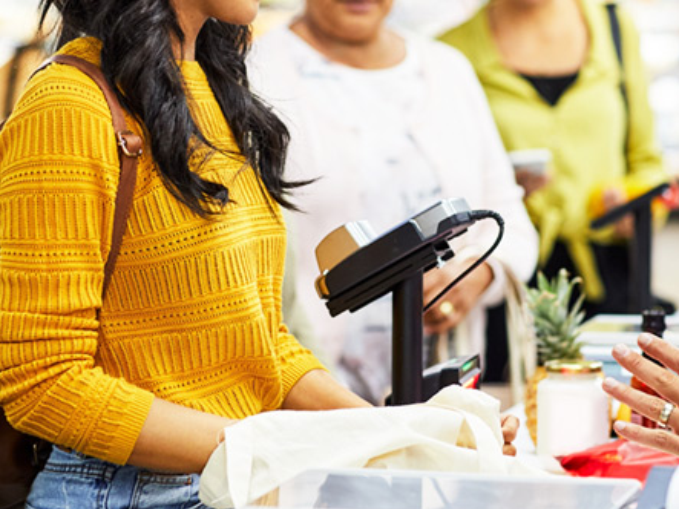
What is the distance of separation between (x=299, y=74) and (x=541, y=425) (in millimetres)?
1169

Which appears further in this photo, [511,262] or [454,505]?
[511,262]

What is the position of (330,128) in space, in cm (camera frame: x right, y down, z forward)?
(-2, -29, 296)

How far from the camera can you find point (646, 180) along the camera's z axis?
356cm

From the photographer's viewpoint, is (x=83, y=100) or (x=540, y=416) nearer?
(x=83, y=100)

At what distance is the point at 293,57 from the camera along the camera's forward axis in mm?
3048

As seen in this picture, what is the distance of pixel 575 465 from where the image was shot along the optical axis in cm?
202

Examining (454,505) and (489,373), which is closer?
(454,505)

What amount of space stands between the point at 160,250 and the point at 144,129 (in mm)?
168

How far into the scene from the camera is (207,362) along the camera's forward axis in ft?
5.84

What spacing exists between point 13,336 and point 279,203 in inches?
20.6

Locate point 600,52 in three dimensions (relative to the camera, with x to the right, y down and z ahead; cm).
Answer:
(76, -59, 370)

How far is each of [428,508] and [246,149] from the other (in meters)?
0.91

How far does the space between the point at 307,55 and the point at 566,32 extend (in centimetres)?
103

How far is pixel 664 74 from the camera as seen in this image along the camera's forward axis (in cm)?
1216

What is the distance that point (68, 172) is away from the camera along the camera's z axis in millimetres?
1617

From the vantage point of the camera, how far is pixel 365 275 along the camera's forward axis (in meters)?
1.73

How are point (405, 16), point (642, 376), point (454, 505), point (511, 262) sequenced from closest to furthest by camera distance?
point (454, 505) < point (642, 376) < point (511, 262) < point (405, 16)

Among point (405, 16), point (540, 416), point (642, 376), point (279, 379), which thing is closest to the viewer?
point (642, 376)

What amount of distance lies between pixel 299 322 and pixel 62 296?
97 centimetres

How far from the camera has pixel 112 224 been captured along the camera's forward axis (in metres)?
1.67

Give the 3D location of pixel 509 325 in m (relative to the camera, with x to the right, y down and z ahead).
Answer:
(0.36, 0.15, 2.68)

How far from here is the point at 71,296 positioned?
1.61 meters
